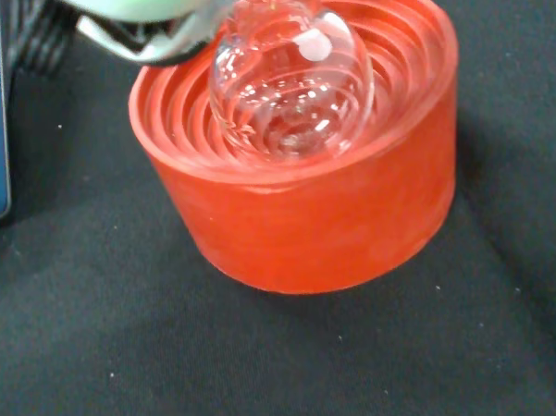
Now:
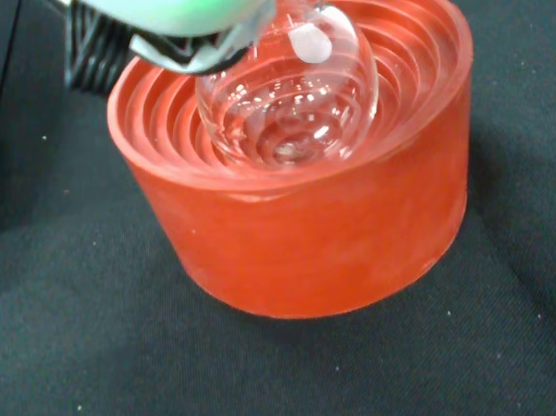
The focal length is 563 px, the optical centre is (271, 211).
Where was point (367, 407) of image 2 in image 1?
[367, 369]
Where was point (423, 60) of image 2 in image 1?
[415, 60]
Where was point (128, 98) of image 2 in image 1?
[145, 97]
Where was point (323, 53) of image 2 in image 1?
[323, 51]
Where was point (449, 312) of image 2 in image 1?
[438, 287]
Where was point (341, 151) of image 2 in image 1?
[341, 143]
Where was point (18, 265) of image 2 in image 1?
[46, 248]
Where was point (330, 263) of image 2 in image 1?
[333, 245]
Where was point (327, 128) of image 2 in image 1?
[327, 121]
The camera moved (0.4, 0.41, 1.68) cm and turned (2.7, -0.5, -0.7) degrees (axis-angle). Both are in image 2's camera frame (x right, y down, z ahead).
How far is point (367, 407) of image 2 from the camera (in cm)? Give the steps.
In image 1: (367, 369)
Lens distortion: small
Corrected for the turn = (367, 369) rotated by (-2.7, 0.5, 0.7) degrees = (371, 400)
Disparity in y = 400 - 407 = -7 px, too small to triangulate
Estimated depth ≈ 13.1 cm
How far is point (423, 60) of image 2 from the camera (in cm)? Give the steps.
In image 1: (415, 60)
Lens distortion: small
Corrected for the turn = (415, 60) rotated by (-2.7, 0.5, 0.7) degrees = (420, 90)
Disparity in y = 90 - 60 = 30 px
Pixels from centre = 90 - 211 = -121 px
Depth = (focal length · move down - pixels from centre · move ahead) / disparity = (563 · 0.41 - (-121) · 1.68) / 30 = (230.83 - (-203.28)) / 30 = 434.11 / 30 = 14.5 cm
